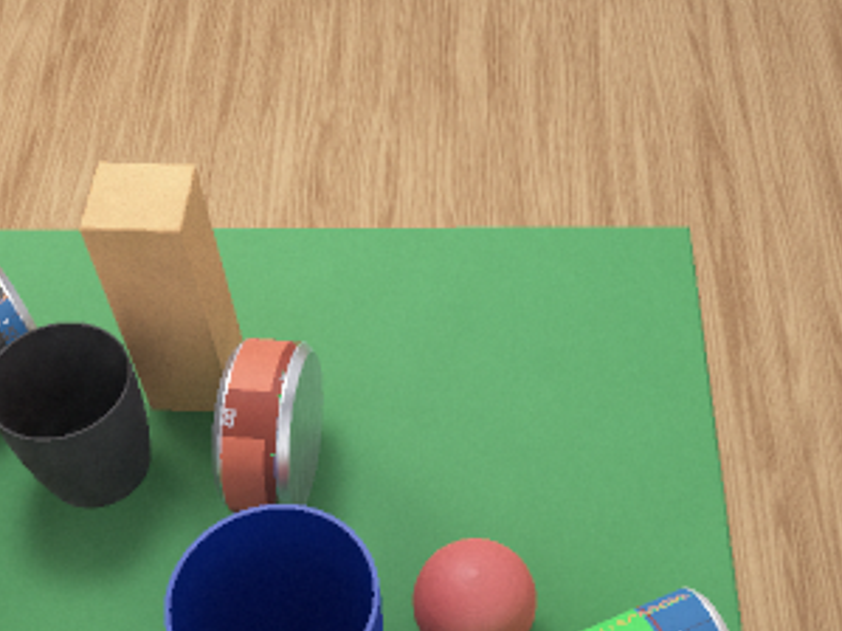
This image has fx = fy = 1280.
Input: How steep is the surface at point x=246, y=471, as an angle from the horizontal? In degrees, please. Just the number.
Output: 62
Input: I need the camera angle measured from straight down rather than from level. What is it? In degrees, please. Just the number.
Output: 38
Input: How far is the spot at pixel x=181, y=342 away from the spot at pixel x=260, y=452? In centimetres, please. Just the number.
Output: 8.3
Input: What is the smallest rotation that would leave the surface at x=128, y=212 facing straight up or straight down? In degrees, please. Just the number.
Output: 0
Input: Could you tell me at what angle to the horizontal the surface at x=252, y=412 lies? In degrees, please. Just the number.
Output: 23
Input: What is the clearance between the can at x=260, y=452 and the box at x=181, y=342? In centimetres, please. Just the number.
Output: 1.4
